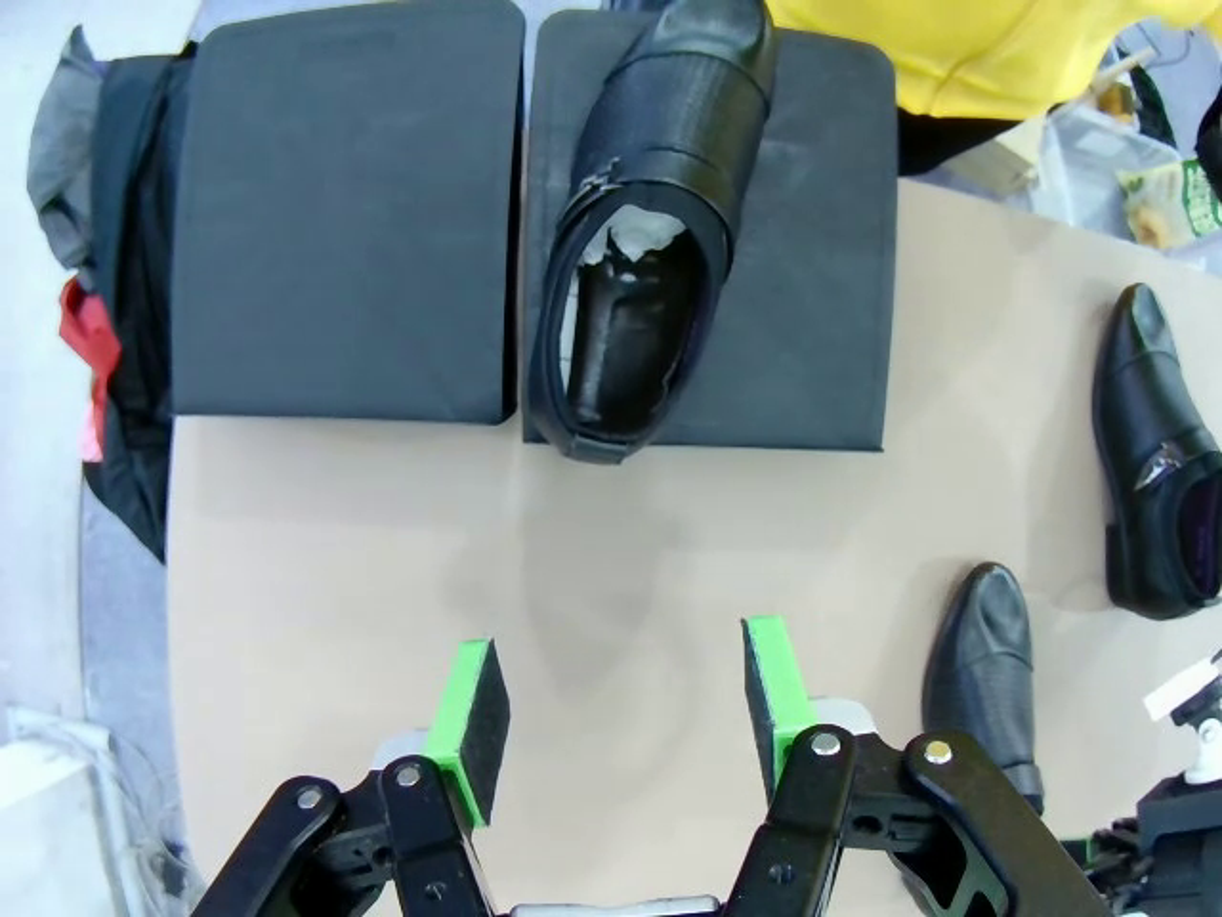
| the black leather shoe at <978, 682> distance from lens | 0.409 m. |
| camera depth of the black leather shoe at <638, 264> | 0.342 m. |
